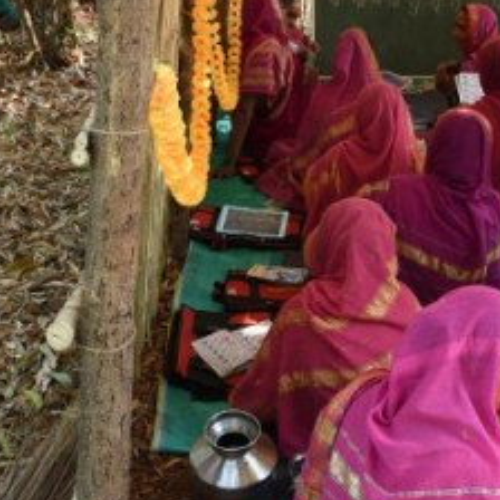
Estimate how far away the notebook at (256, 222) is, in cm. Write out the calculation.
Endpoints: (216, 220), (288, 225)
Real span ~ 36.3 cm
Apparent span = sqrt((288 - 216)**2 + (225 - 220)**2) = 72 px
Focal length ~ 1030 px
Distance from the camera = focal length * real span / apparent span = 1030 * 36.3 / 72 = 519.3 cm
